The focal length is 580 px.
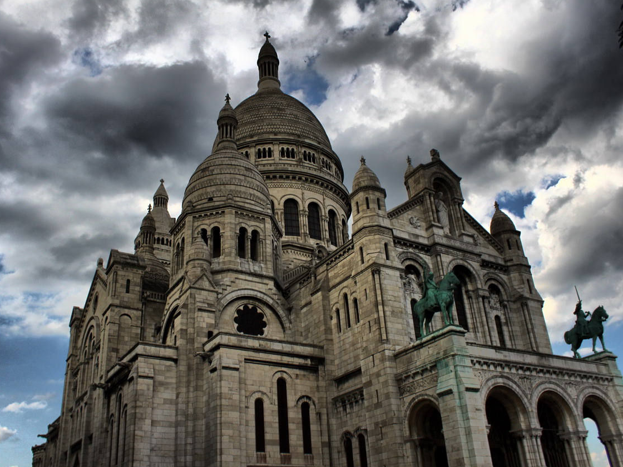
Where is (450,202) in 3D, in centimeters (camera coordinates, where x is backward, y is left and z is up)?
(-3821, -916, 208)

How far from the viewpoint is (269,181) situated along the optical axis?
52124mm

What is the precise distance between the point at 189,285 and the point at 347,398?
440 inches

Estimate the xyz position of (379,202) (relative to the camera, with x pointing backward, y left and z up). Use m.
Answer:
(-33.64, -3.93, 1.83)

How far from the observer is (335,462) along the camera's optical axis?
3091 cm

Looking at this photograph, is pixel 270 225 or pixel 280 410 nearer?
pixel 280 410

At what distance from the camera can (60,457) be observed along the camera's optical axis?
1619 inches

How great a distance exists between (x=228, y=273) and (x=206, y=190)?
7215 mm

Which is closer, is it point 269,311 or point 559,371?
point 559,371

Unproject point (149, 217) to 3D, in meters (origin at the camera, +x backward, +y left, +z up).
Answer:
(-54.85, 15.42, 1.51)

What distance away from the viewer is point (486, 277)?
121 ft

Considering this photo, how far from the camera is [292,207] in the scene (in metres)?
51.7

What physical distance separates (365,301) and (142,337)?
56.0 feet

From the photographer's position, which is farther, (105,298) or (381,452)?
(105,298)

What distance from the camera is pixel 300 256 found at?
48.7 metres

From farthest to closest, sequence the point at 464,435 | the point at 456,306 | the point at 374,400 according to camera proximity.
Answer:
1. the point at 456,306
2. the point at 374,400
3. the point at 464,435

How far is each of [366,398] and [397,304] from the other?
5.11m

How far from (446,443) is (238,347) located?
1183 cm

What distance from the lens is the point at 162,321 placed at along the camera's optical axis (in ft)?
130

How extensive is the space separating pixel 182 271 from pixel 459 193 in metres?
19.0

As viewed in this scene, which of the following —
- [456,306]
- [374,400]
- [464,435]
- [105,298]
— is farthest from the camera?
[105,298]

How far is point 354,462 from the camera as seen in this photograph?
29870 mm

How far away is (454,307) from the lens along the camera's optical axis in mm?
33622
